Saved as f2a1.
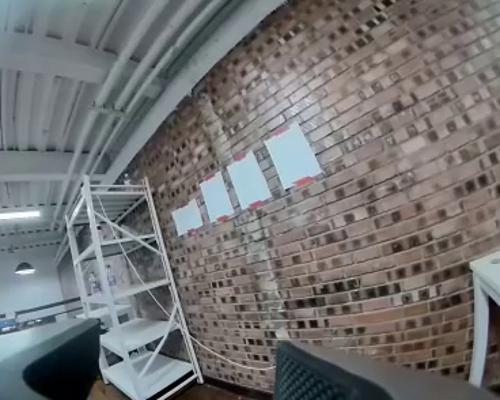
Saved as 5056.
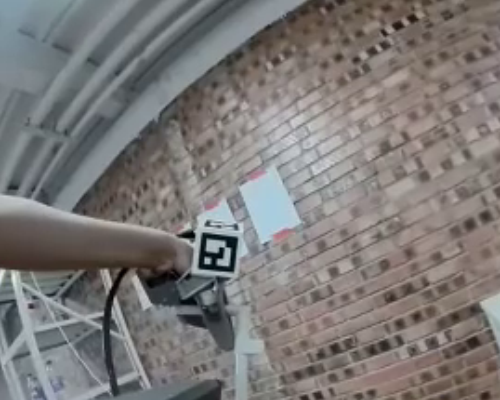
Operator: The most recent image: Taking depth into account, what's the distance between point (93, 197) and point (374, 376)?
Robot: 2.14 m
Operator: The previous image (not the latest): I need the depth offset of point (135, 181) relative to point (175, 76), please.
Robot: 0.34 m
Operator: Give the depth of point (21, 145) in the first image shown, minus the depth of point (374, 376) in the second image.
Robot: 0.55 m
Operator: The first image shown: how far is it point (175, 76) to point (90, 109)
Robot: 0.79 m
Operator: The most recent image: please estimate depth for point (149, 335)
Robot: 1.62 m
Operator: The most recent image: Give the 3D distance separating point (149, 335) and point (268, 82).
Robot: 1.57 m
